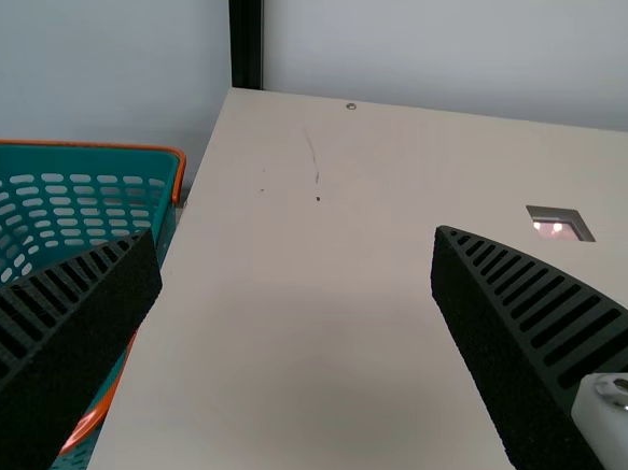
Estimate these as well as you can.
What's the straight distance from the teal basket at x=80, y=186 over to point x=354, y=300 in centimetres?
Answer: 42.3 centimeters
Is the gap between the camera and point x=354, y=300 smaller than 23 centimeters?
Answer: no
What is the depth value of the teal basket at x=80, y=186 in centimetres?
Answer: 56.1 centimeters
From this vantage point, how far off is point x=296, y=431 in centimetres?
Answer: 27.0 centimeters
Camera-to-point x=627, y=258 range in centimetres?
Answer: 41.5 centimeters
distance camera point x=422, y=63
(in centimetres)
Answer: 58.9 centimeters
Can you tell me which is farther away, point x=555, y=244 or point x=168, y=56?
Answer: point x=168, y=56
